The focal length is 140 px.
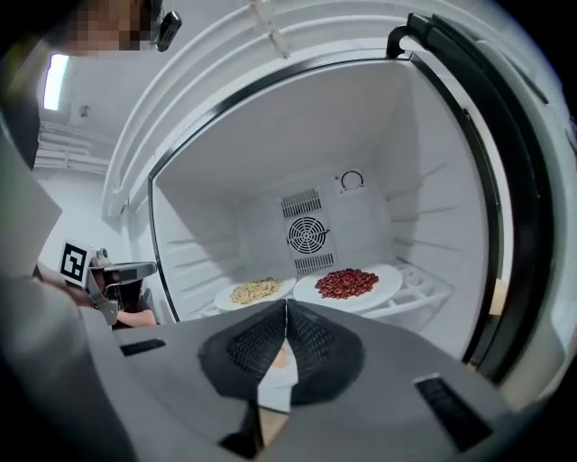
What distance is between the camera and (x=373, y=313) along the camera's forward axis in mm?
110

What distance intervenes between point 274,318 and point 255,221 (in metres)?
0.276

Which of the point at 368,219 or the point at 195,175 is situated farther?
the point at 368,219

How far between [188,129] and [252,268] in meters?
0.318

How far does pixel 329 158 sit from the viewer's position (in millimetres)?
244

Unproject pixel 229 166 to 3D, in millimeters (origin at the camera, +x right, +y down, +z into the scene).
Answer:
(-95, -108, 196)

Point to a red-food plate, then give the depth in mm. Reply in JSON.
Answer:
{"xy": [394, 281], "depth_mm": 148}

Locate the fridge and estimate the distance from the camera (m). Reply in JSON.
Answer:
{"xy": [271, 154], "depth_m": 0.196}

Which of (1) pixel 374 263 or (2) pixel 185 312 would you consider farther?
(1) pixel 374 263

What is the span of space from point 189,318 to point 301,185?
33.8 centimetres

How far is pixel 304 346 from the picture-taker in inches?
3.07

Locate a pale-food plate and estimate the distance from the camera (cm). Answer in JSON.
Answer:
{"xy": [226, 299], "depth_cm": 21.2}

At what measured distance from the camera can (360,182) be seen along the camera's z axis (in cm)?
25.7

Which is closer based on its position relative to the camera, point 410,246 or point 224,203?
point 410,246

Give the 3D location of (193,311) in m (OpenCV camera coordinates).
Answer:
(-0.161, 0.133, 0.184)

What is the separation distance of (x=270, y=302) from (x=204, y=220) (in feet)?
0.761

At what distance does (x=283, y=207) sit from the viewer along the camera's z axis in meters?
0.314

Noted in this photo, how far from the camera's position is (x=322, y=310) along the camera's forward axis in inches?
3.25

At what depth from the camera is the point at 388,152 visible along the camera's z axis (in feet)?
0.545

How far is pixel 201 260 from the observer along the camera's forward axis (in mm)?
228
